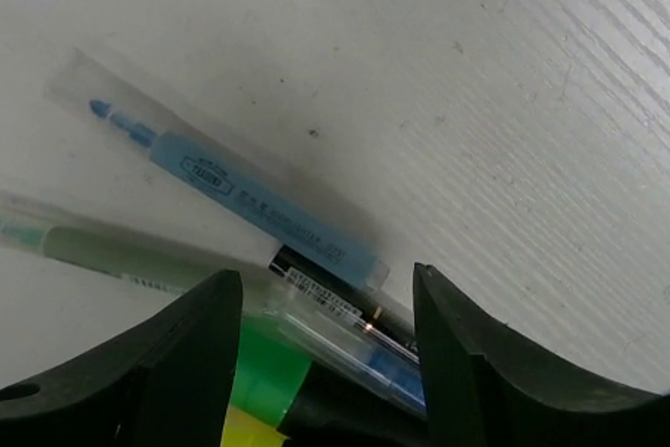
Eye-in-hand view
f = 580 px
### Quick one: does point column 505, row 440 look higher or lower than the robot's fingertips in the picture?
Lower

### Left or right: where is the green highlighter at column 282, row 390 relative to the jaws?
left

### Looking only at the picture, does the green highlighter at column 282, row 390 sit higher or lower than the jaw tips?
Lower

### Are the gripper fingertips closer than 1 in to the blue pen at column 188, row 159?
No

